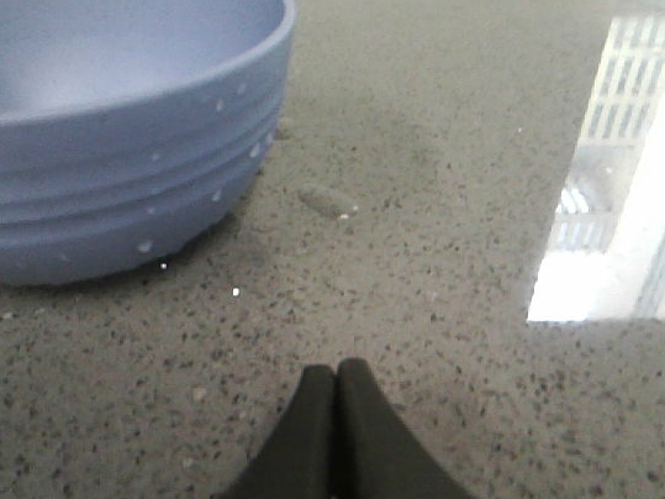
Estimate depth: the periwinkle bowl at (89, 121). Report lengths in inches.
4.7 inches.
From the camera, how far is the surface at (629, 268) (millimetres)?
205 millimetres.
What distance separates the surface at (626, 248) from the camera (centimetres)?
21.4 centimetres.
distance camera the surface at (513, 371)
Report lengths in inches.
6.6 inches.
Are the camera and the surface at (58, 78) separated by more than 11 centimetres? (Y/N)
Y.
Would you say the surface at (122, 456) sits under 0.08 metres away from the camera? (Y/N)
N.
